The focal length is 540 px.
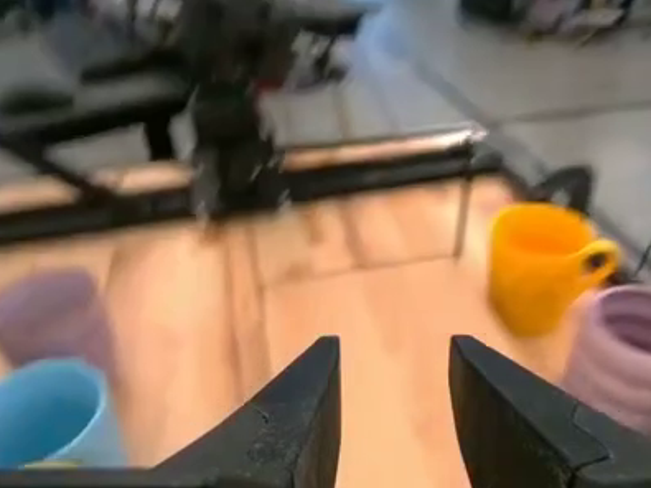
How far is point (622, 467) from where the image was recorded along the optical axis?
5.5 cm

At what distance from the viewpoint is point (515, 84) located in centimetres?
325.7

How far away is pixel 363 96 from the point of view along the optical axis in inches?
126.17

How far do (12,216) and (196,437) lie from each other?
43.9cm

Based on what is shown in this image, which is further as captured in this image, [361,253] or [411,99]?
[411,99]

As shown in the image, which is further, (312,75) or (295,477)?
(312,75)

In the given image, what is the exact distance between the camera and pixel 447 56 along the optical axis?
148.73 inches

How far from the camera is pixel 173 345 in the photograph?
51.3 centimetres

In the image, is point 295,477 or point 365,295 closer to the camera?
point 295,477

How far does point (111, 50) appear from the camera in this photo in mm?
1016

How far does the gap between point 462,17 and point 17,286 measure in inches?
188.23

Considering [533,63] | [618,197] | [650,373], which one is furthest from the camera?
[533,63]

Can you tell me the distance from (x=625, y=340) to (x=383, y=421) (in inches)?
7.77

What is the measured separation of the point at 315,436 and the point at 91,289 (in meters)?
0.402

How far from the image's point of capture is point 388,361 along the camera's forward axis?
0.432 m

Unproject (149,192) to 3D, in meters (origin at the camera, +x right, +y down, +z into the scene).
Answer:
(-0.231, -0.068, 0.717)

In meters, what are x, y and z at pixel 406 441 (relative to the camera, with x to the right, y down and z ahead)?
(0.057, 0.140, 0.372)

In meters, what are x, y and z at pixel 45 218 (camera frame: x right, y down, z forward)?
(-0.351, -0.032, 0.688)

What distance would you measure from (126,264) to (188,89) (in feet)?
1.365

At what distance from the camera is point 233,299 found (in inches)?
22.15

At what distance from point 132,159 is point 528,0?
4064mm

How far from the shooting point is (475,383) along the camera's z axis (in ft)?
0.277

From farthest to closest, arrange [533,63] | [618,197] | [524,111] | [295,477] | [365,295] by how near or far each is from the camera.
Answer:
[533,63] → [524,111] → [618,197] → [365,295] → [295,477]
